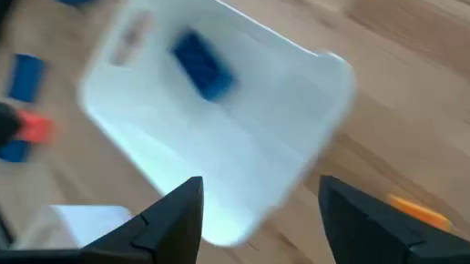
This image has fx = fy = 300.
Q: Along the gripper's pointing direction, how far is the fingertip plane from the red block in meters?
A: 0.272 m.
Q: The red block, relative to the gripper: left side or right side?
A: Left!
